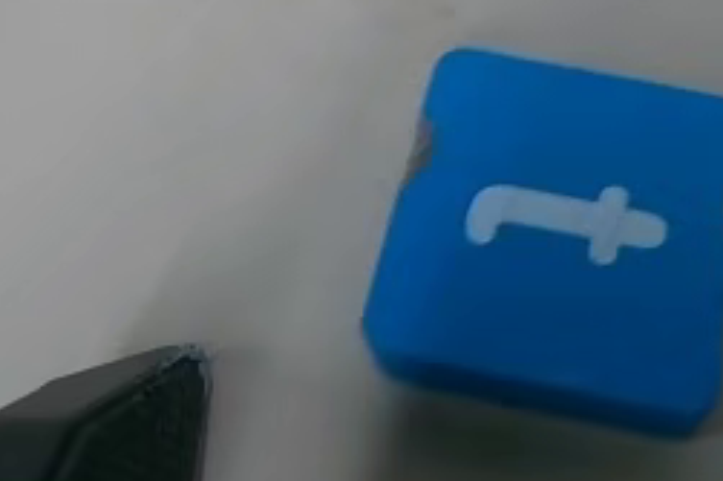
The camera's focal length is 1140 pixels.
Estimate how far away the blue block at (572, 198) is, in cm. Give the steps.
Real span ≈ 3.1 cm
Endpoints: (531, 408), (598, 72)
Span in pixels = √((598 − 531)² + (408 − 72)²) = 343 px
Distance from the camera = focal length × real span ÷ span in pixels = 1140 × 3.1 ÷ 343 = 10.3 cm
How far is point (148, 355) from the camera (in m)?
0.09
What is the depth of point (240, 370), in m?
0.10
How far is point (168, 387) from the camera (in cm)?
8.5
